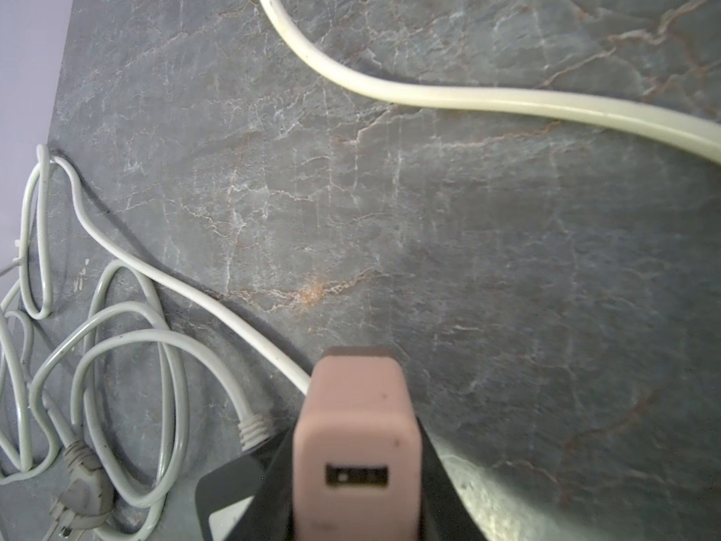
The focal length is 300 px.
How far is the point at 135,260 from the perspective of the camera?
0.709ft

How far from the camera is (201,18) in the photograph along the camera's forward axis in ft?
0.689

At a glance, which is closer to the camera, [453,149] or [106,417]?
[453,149]

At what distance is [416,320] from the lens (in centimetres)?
12.6

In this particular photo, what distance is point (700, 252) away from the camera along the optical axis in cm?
8.8

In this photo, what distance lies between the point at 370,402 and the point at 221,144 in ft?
0.609

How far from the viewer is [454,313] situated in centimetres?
11.9

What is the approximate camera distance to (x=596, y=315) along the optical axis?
0.099m

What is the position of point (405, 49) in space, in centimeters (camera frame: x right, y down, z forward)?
(2.0, -9.3, 13.4)

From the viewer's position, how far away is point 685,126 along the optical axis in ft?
0.283

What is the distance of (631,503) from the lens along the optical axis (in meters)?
0.093

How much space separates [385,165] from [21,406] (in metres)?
0.356

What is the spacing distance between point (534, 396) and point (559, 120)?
0.291 ft

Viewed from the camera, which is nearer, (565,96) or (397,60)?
(565,96)

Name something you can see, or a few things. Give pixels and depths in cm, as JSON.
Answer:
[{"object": "pink plug", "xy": [357, 422], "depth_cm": 6.1}]

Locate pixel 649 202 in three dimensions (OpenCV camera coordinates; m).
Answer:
(0.087, -0.020, 0.094)

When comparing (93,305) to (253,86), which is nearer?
(253,86)

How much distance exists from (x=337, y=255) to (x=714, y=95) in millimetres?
133
